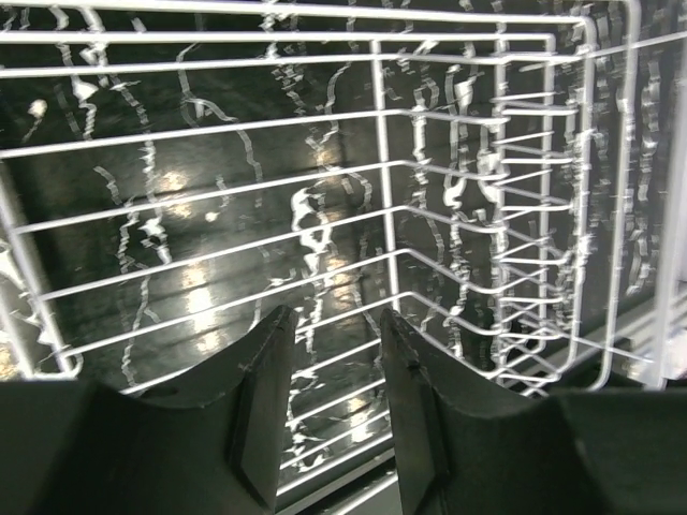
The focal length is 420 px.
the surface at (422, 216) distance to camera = 32 cm
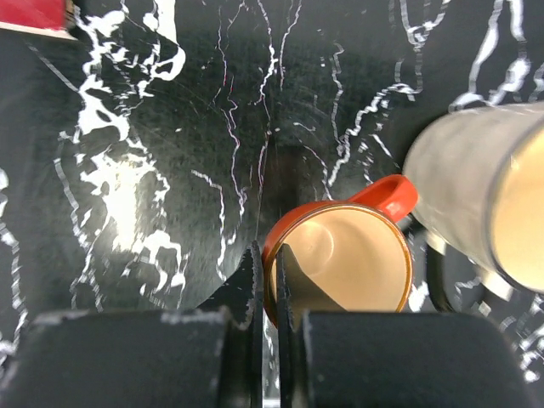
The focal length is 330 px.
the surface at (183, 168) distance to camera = 20 cm
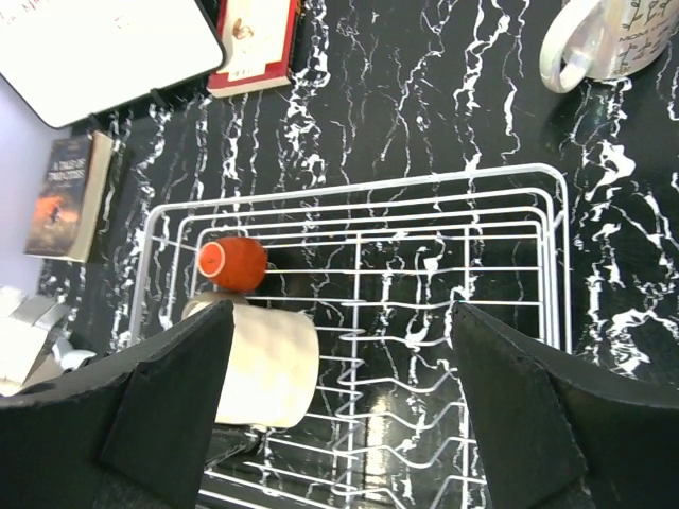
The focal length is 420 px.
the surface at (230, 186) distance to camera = 56 cm
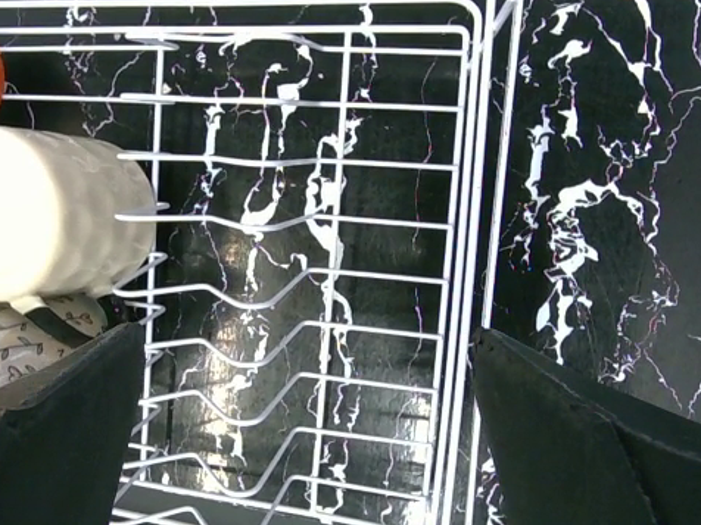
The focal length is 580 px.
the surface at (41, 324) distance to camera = 27 cm
